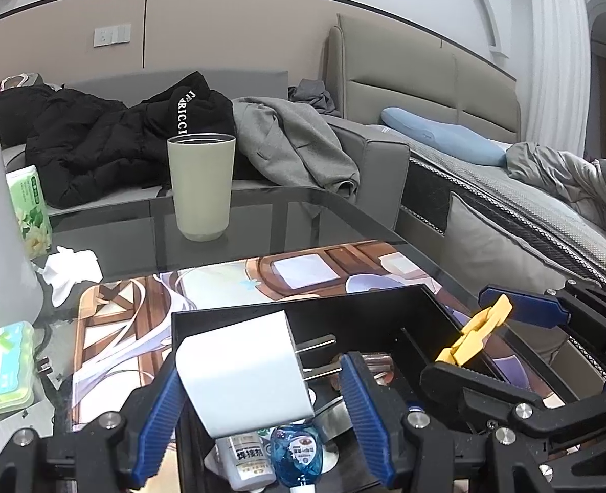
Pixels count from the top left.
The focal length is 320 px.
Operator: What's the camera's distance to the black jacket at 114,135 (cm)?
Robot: ~70.7 cm.
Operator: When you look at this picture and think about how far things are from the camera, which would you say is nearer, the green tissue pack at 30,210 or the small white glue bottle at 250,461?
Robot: The small white glue bottle.
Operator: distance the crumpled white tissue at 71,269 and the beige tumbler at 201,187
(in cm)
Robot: ~17.9 cm.
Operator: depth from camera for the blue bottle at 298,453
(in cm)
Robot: ~14.2 cm.
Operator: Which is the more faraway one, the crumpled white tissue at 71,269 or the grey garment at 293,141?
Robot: The grey garment.
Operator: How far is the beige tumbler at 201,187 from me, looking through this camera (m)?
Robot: ~0.353 m.
